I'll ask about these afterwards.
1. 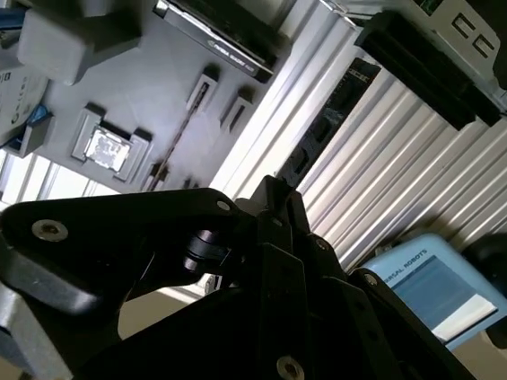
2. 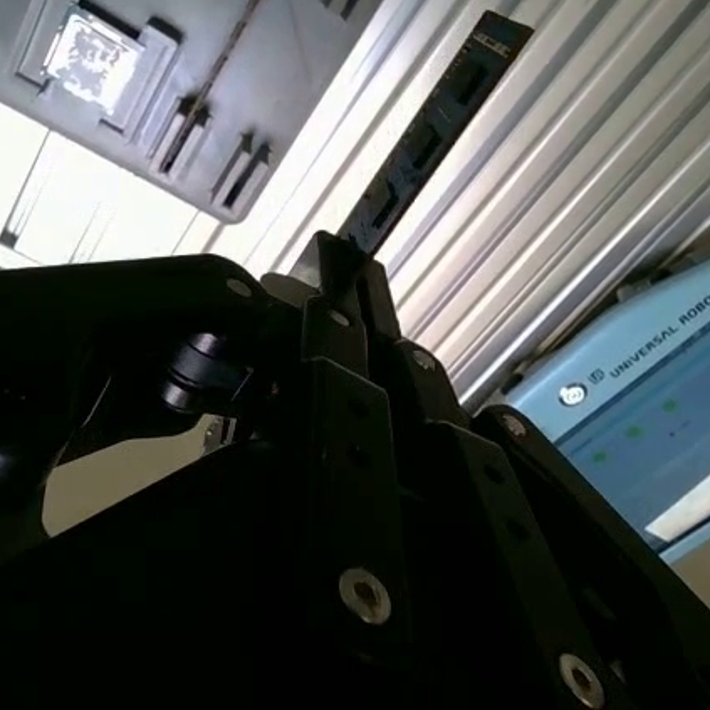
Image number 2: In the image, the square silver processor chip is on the left.
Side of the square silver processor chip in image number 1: left.
